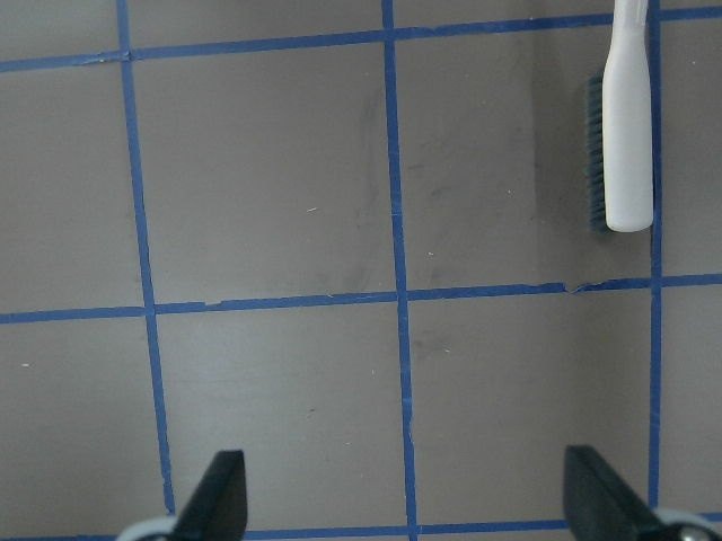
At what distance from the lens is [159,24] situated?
477mm

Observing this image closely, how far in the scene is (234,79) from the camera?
1.578 feet

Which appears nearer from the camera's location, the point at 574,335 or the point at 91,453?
the point at 574,335

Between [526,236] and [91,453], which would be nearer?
[526,236]

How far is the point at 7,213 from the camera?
0.504 metres

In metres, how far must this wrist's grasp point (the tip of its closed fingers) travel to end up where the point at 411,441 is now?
0.375

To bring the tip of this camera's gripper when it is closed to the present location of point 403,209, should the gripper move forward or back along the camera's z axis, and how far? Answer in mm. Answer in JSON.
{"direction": "forward", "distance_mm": 329}

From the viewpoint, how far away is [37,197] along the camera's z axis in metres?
0.501

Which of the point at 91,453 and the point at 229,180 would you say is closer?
the point at 229,180

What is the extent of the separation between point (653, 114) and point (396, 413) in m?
0.365

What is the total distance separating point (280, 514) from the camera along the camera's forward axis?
0.532 meters

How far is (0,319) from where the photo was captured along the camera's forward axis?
51.7 centimetres

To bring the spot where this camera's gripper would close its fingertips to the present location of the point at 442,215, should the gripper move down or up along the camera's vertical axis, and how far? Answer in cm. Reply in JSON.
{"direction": "up", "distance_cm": 11.1}

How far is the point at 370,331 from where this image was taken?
19.89 inches

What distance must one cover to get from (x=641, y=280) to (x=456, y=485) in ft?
0.874

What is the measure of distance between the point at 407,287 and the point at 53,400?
37.3 centimetres

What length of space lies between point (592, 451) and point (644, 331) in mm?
409

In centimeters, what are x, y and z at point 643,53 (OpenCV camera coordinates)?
(22.9, -17.8, 42.5)

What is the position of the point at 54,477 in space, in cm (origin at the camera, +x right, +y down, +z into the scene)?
(-31.6, 21.1, 53.6)

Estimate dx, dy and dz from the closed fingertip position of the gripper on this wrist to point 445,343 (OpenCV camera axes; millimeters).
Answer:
(67, 10, 343)

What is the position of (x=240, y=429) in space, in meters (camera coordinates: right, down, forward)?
(-0.121, 0.157, 0.522)

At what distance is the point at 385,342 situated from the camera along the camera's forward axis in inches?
19.91

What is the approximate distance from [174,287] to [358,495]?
27.5cm

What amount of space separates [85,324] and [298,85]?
31.1 centimetres

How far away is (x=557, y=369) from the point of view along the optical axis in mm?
503
